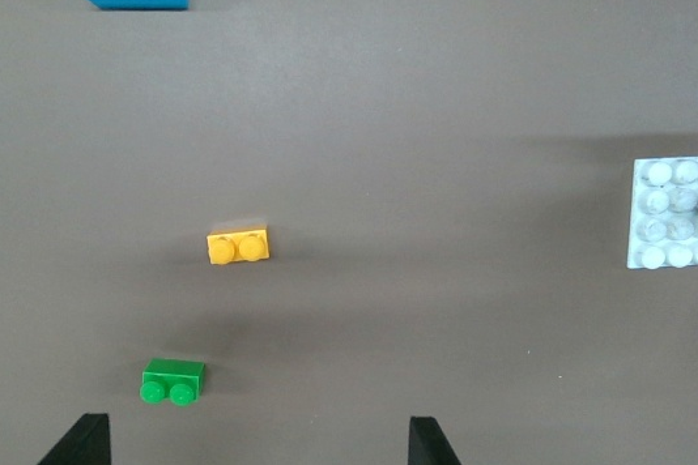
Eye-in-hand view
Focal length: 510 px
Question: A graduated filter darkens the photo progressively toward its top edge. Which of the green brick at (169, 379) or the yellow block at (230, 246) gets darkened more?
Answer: The yellow block.

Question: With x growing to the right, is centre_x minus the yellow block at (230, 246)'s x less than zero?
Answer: No.

